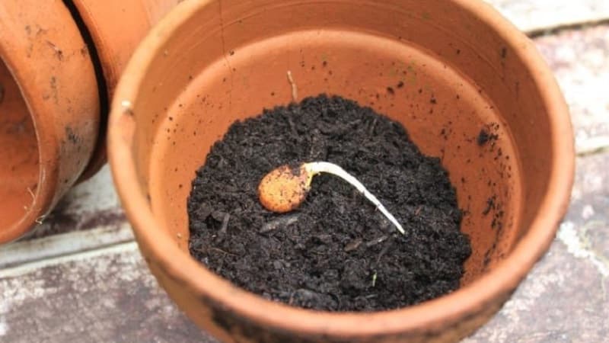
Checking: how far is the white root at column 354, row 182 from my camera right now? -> Approx. 332 mm.
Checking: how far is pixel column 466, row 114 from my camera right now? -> Approx. 341 mm.
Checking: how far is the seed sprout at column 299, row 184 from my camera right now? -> Approx. 333 mm.
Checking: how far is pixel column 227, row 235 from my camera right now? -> Approx. 329 mm.
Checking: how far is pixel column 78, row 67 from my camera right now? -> Approx. 341 mm.
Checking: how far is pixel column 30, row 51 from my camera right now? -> Approx. 323 mm.
